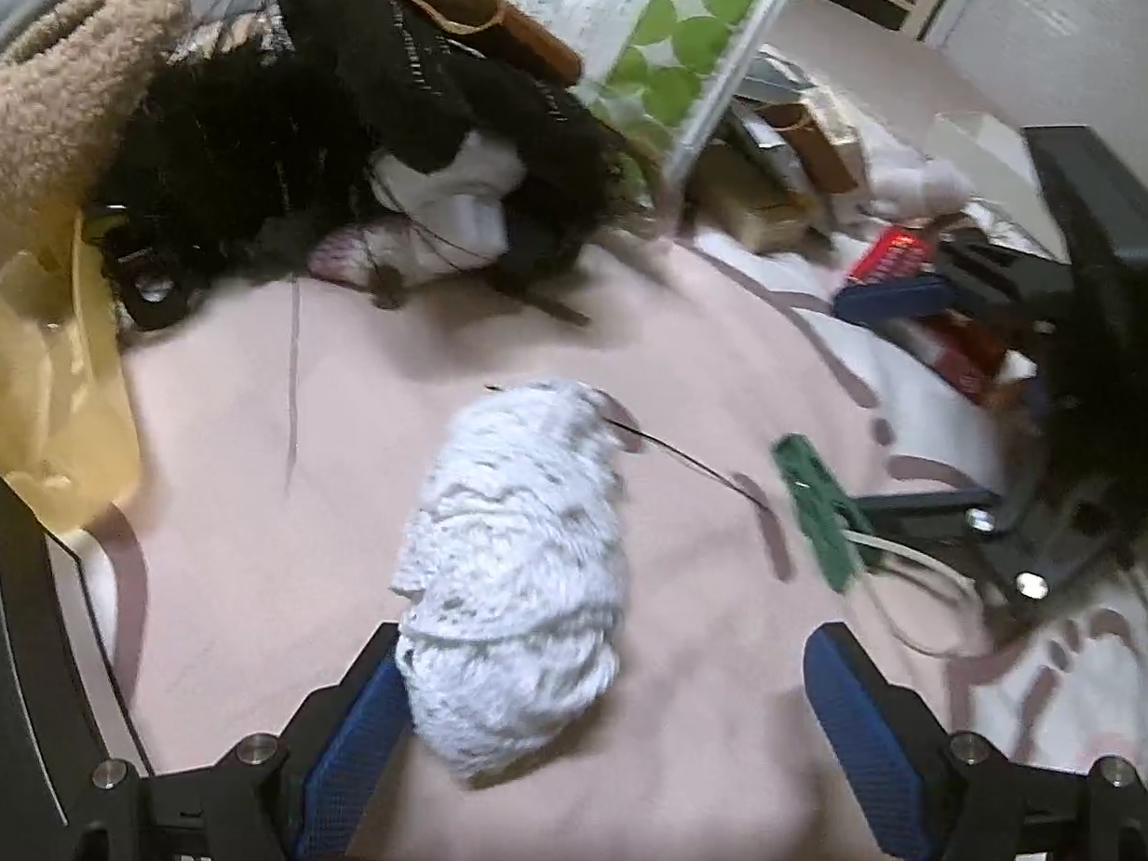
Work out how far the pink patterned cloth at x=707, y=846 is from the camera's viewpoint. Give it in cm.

10.9 cm

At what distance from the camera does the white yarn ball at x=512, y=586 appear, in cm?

10.7 cm

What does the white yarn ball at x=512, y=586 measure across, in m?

0.052 m

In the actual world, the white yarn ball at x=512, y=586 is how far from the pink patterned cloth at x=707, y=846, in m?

0.074 m

